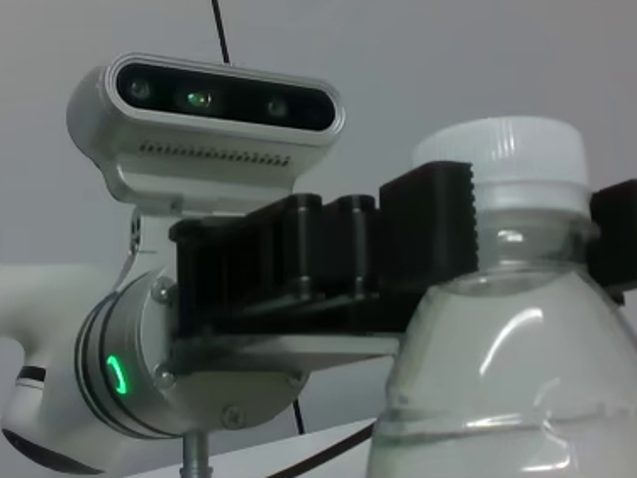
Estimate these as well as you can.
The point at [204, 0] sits 729mm from the camera.
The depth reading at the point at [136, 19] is 722mm.
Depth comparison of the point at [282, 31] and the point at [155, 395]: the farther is the point at [282, 31].
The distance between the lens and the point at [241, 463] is 753mm.
